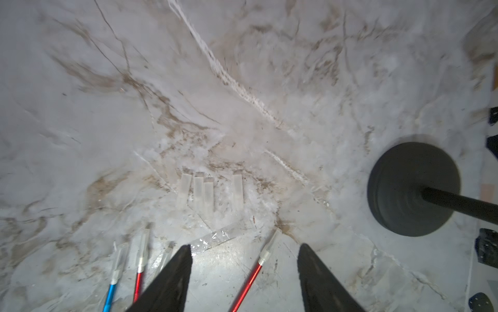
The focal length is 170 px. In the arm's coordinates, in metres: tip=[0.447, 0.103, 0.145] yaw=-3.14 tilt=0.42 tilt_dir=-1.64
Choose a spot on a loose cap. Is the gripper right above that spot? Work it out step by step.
Loose cap: pixel (209, 197)
Where the gripper would land: (243, 193)
Error right in the picture ≈ -0.042 m
Error up in the picture ≈ -0.005 m
Picture right, in the arm's axes = (cos(yaw), sin(yaw)) = (cos(-3.14), sin(-3.14)) = (-1.000, -0.002)
Picture up, in the arm's axes = (-sin(yaw), cos(yaw)) = (0.002, -1.000)
Move = error right × picture right + error up × picture up = -0.042 × (-1.000, -0.002) + (-0.005) × (0.002, -1.000) = (0.042, 0.005) m
Goal = tip + move = (0.447, 0.103) + (0.042, 0.005) = (0.489, 0.108) m
Distance to move = √(0.042² + 0.005²) = 0.042 m
Lined up (within 0.02 m)? 0.042 ≥ 0.02, so no
